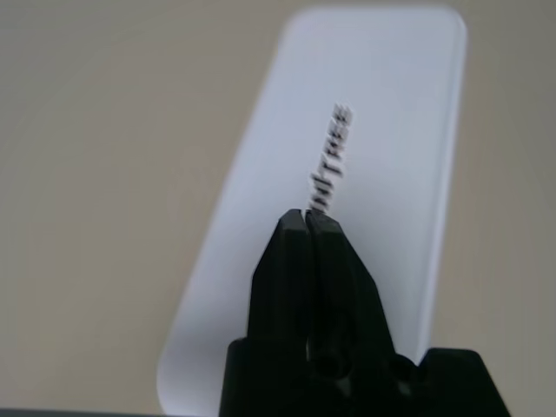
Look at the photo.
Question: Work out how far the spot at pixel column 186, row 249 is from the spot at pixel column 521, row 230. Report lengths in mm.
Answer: About 135 millimeters, straight-line.

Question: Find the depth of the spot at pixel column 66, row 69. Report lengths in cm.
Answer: About 24.8 centimeters from the camera.

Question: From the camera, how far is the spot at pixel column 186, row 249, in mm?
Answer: Maybe 152 millimeters.

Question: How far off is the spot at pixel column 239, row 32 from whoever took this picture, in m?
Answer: 0.203 meters, roughly.

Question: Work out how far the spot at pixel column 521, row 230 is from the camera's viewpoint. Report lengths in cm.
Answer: It's about 12.7 centimeters away.

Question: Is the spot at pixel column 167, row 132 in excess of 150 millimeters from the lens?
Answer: Yes.

